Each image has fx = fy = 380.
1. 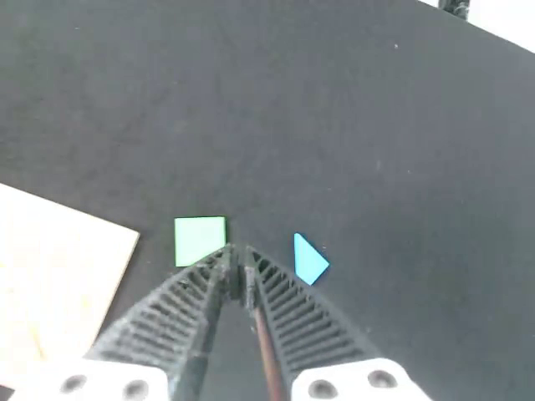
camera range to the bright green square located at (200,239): 28 centimeters.
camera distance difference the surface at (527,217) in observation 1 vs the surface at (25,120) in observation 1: 5 centimeters.
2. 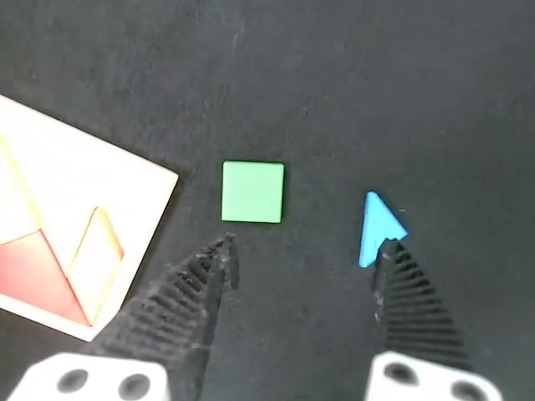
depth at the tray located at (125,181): 23 centimeters.
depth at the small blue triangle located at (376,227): 23 centimeters.
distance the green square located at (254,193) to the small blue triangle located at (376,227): 8 centimeters.
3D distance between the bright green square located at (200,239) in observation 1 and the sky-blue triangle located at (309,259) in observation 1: 9 centimeters.
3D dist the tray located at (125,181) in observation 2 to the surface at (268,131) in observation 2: 9 centimeters.
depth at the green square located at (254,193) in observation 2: 23 centimeters.
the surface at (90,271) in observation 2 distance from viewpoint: 24 centimeters.
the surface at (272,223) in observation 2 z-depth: 24 centimeters.
